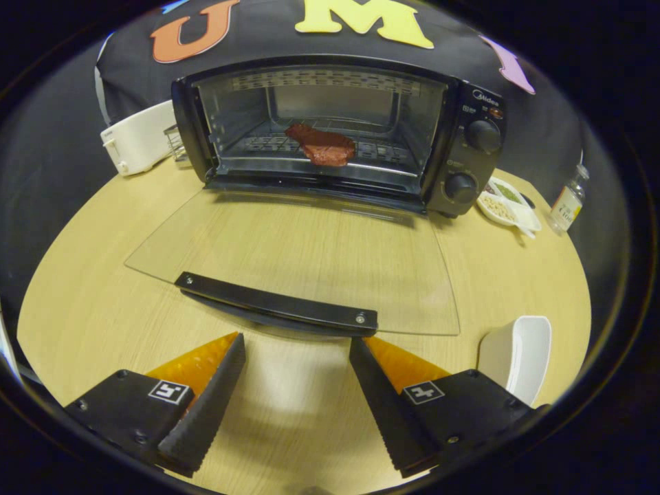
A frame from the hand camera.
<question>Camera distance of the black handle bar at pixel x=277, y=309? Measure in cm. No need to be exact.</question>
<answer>roughly 12 centimetres</answer>
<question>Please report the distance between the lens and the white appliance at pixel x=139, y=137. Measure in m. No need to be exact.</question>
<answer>roughly 0.27 metres</answer>
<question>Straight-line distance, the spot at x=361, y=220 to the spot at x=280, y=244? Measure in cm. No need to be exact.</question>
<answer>roughly 10 centimetres</answer>
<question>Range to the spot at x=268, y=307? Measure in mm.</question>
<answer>roughly 125 millimetres</answer>
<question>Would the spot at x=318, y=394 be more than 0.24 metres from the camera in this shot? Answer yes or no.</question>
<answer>no</answer>
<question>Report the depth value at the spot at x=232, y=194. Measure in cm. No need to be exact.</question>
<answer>roughly 28 centimetres</answer>
